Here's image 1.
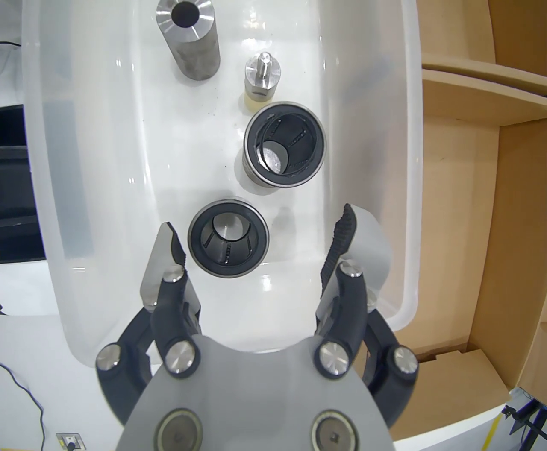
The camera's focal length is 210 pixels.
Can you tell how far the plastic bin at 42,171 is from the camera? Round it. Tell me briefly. Somewhere near 4 in.
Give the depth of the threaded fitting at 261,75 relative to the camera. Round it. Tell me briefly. It's 5 in away.
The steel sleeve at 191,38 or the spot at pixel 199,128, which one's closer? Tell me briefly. That's the steel sleeve at 191,38.
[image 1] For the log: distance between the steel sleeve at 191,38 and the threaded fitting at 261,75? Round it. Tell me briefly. Estimated: 2 in.
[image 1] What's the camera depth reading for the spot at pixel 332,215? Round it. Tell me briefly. Depth: 8 in.
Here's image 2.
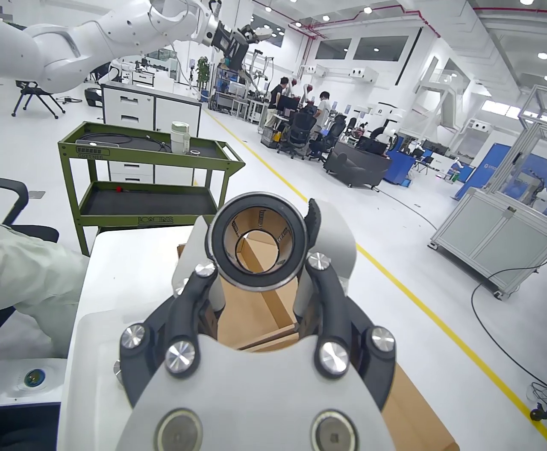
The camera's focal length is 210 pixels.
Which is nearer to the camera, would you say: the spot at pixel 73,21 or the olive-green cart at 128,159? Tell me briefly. The olive-green cart at 128,159.
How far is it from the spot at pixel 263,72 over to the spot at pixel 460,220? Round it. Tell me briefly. Just about 257 in.
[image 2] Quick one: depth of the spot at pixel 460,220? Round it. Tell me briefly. It's roughly 89 in from the lens.
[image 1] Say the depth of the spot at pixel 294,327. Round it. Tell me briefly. Approximately 9 in.
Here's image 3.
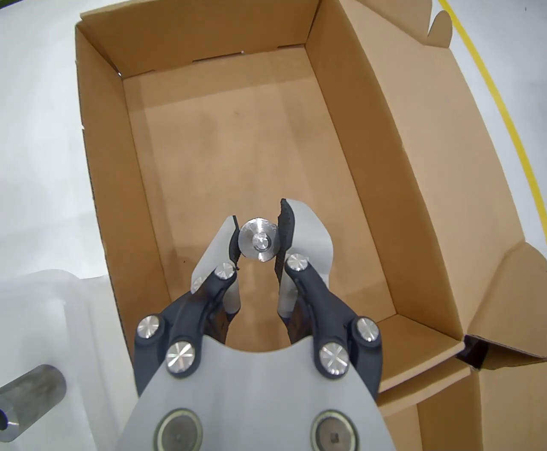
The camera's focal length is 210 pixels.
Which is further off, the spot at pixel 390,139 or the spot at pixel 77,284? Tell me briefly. The farther one is the spot at pixel 390,139.
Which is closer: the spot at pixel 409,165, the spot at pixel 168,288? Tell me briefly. The spot at pixel 409,165.
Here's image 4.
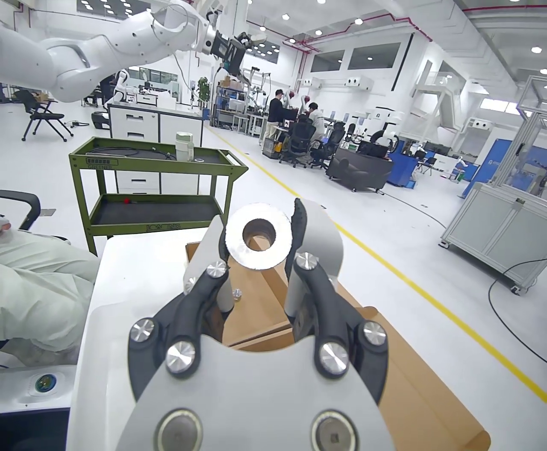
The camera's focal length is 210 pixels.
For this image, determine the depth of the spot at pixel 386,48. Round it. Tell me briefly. Somewhere near 229 in.
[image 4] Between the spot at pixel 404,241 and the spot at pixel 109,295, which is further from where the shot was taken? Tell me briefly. It would be the spot at pixel 404,241.
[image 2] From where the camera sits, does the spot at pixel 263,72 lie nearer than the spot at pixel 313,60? Yep.
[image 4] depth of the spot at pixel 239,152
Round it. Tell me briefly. Somewhere near 186 in.
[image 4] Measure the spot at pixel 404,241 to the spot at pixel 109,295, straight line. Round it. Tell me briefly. About 112 in apart.
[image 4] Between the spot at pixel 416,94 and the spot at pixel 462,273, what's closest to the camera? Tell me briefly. The spot at pixel 462,273 is closer.
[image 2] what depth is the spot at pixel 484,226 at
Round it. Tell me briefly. Its depth is about 81 in.
